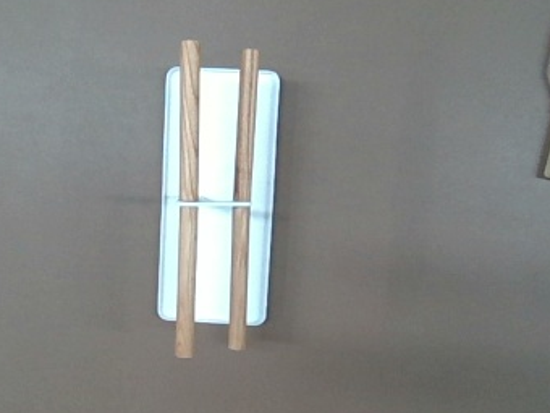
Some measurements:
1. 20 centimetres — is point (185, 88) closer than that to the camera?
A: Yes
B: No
B: No
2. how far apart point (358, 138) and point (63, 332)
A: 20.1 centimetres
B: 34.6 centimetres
B: 34.6 centimetres
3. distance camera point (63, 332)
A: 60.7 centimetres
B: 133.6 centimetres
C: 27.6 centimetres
A: 60.7 centimetres
